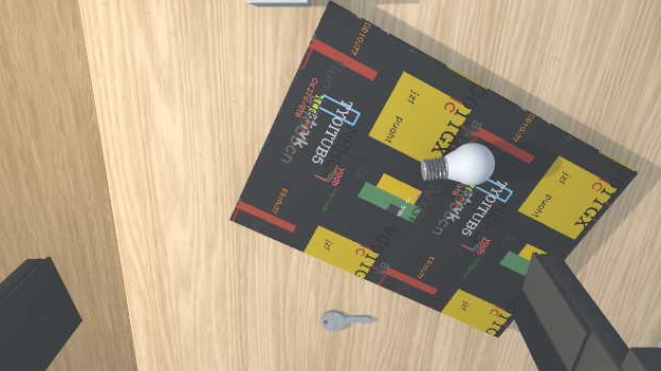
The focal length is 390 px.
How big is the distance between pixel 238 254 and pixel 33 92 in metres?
1.043

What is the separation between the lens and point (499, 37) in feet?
0.775

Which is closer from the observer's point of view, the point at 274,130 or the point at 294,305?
the point at 274,130

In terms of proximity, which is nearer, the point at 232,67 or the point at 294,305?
the point at 232,67

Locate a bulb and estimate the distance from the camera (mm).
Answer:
(461,165), 230 mm

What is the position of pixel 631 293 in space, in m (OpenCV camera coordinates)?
(0.237, 0.085, 0.303)

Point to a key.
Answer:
(341, 319)

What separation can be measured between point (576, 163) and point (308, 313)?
0.732ft

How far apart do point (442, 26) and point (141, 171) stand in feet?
0.726

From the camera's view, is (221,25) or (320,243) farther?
(320,243)

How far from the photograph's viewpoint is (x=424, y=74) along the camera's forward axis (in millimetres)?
233

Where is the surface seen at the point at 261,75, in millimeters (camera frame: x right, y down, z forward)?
(-44, -70, 247)

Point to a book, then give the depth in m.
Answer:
(377, 193), 0.262 m

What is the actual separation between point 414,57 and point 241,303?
22.5 centimetres

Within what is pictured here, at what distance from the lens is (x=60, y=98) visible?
101.5cm

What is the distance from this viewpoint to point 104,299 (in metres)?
1.249

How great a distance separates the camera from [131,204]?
0.281m

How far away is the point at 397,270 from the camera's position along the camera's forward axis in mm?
284

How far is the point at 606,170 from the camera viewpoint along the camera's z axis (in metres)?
0.254

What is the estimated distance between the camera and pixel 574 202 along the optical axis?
262 millimetres
